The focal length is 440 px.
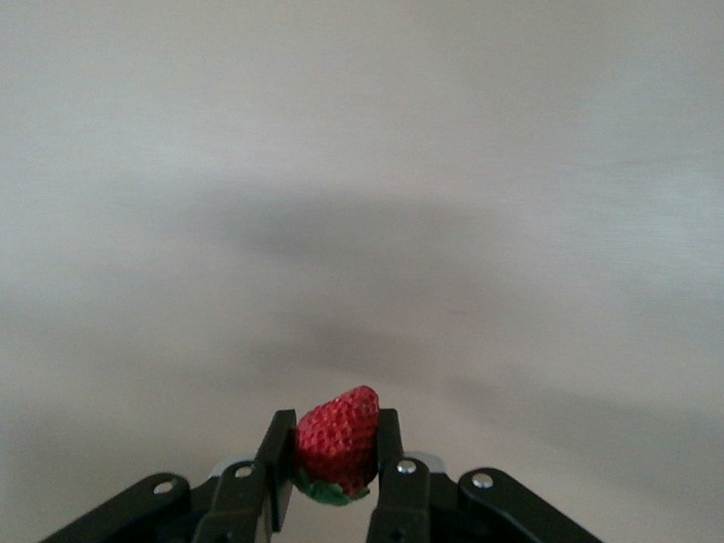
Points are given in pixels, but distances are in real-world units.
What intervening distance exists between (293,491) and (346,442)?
0.158m

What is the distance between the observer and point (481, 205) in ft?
0.743

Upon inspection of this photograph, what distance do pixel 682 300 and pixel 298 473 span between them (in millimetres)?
192

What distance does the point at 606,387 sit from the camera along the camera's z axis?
22.1 cm

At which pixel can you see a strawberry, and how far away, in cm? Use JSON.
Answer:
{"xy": [336, 440], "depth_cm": 14.0}

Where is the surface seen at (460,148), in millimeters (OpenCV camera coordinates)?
(50, -64, 225)

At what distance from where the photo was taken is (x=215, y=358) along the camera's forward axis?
0.283 meters

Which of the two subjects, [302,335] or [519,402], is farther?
[302,335]

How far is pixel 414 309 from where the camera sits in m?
0.243

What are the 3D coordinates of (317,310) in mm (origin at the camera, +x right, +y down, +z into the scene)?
(-28, 22, 260)

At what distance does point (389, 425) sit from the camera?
5.69 inches

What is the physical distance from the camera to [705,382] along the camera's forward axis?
0.683 feet

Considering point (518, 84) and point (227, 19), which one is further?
point (227, 19)

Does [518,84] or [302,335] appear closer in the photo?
[518,84]

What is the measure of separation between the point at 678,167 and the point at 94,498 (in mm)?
433

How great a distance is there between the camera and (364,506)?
0.847ft

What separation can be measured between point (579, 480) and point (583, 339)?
0.076 meters

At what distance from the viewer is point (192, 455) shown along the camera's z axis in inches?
11.70
